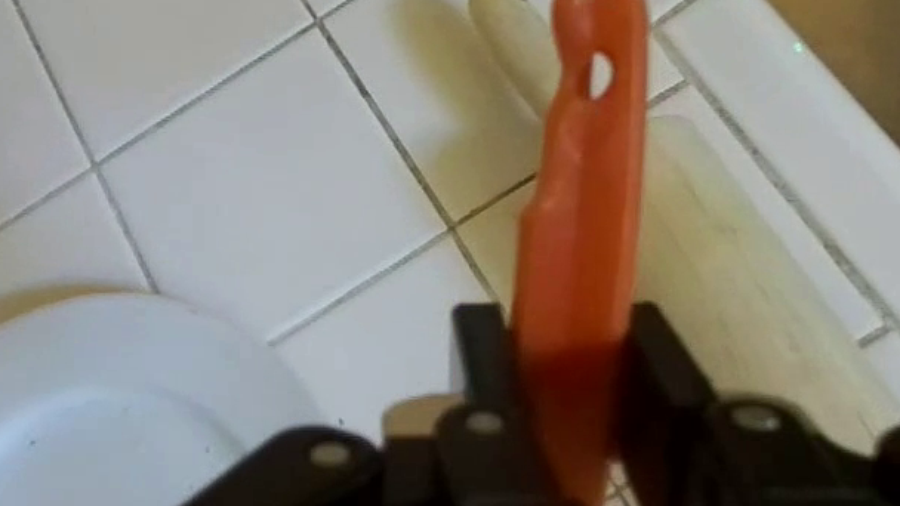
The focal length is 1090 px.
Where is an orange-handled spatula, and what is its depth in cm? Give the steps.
Pixel: (579, 256)
Endpoints: (516, 247), (637, 256)
Size in the image = √((637 - 516)² + (256 - 247)²) = 121 px
Real size ≈ 1.7 cm
Depth = focal length · real size / size in the image = 1090 · 1.7 / 121 = 15.3 cm
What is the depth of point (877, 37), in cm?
144.4
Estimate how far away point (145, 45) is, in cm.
47.2
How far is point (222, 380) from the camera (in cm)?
38.9
